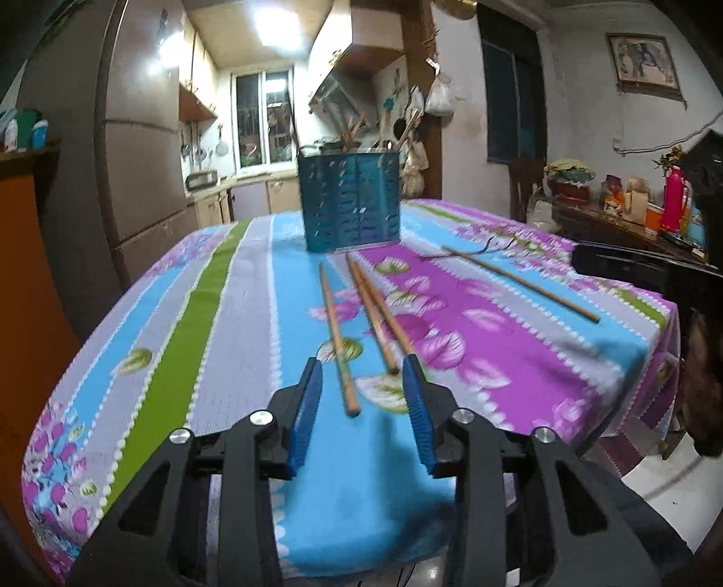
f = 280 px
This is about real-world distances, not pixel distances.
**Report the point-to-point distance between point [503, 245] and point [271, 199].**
approx. 2.81 m

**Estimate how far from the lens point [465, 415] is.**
approx. 0.08 m

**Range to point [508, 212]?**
approx. 1.69 m

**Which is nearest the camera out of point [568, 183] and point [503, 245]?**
point [503, 245]

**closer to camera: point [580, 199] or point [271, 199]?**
point [580, 199]

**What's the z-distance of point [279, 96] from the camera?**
approx. 2.69 m

